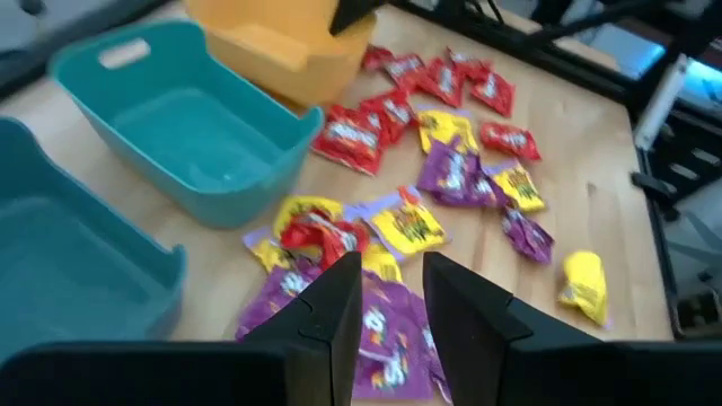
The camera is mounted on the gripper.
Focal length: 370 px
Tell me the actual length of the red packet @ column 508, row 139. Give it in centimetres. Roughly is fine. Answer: 8 centimetres
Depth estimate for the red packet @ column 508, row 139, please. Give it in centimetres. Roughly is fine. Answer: 49 centimetres
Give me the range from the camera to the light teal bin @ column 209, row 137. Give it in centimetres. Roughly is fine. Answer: 38 centimetres
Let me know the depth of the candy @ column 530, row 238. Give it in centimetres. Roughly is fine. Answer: 40 centimetres
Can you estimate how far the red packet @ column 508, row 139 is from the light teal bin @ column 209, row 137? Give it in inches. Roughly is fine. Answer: 15 inches
